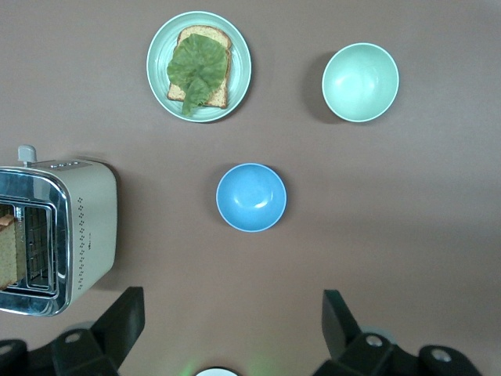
> How far away does the toaster at x=59, y=235 sit from the point where this was shot?
482 mm
> Estimate the left/right move needed to align the gripper with the toaster at x=59, y=235.
left by 301 mm
